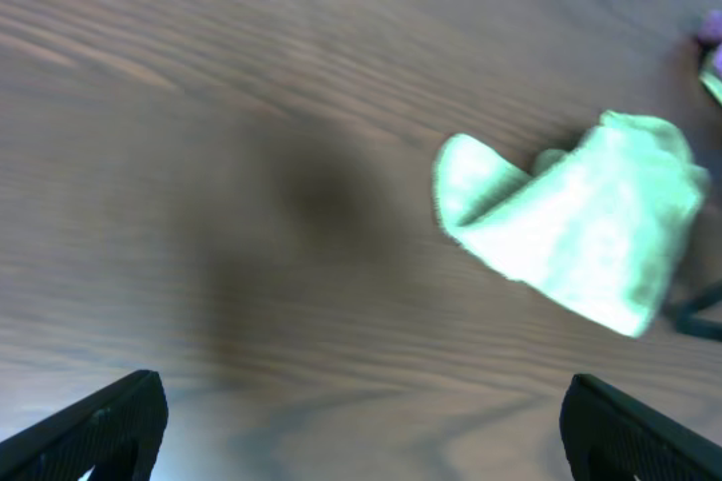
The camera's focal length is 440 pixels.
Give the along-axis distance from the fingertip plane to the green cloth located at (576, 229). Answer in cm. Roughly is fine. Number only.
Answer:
24
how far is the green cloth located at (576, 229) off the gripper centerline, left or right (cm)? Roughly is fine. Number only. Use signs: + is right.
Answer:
17
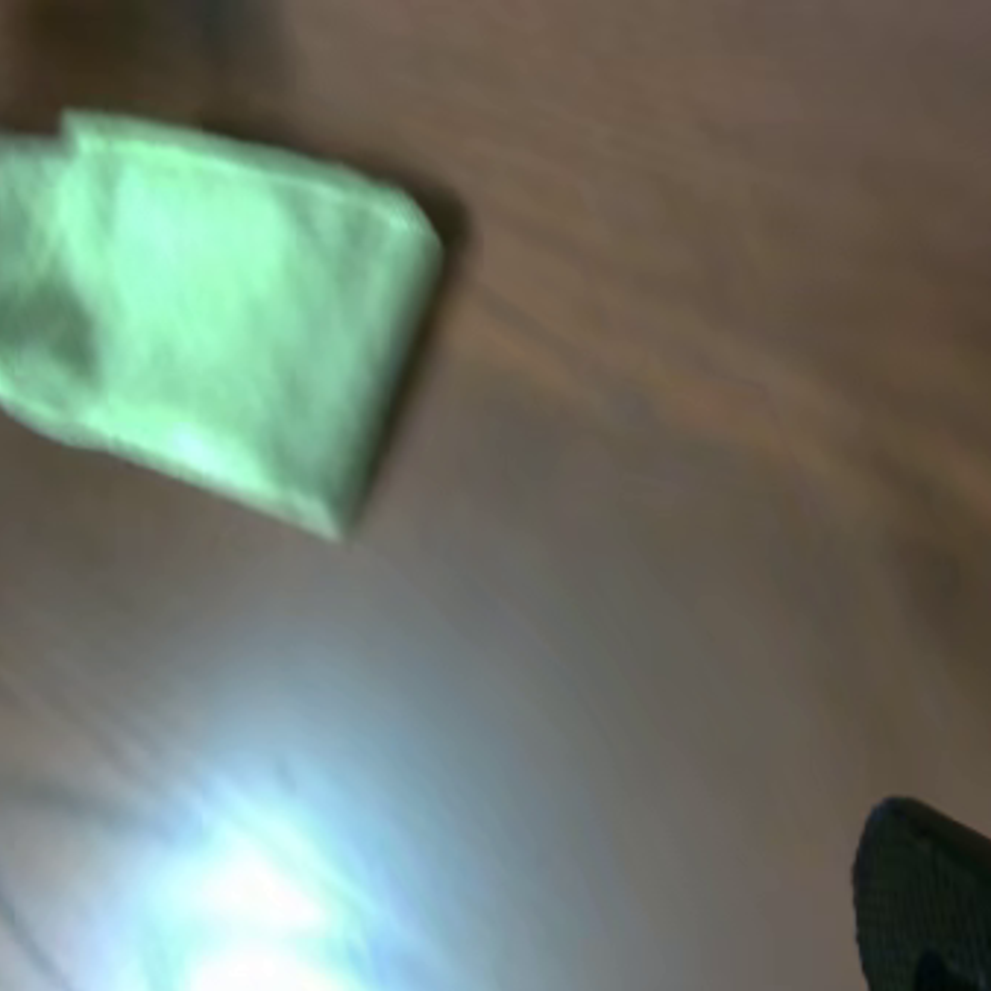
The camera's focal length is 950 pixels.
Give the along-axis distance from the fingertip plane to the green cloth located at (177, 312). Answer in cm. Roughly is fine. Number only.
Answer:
24
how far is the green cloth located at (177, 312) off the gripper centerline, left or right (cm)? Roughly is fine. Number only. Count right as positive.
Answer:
-7
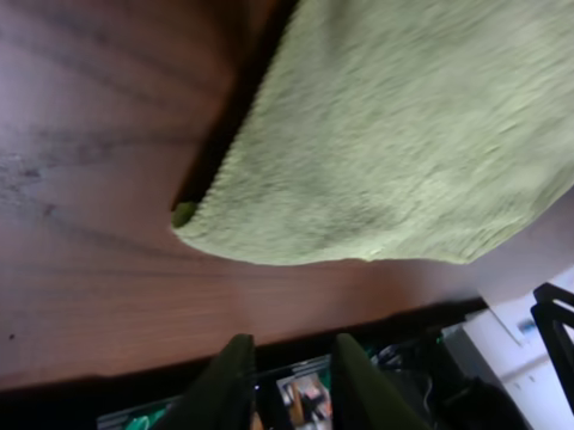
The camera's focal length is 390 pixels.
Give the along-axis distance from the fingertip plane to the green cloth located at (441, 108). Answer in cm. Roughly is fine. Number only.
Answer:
9
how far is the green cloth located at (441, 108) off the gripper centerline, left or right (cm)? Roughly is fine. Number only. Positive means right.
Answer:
6
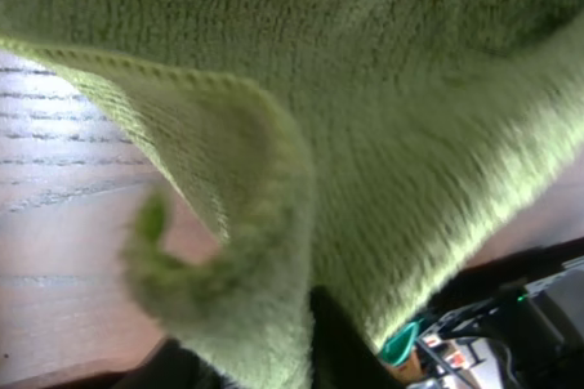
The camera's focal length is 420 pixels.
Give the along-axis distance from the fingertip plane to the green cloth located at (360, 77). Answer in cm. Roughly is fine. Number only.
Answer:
7
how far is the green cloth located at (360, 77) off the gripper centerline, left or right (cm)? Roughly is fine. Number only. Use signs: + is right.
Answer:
3
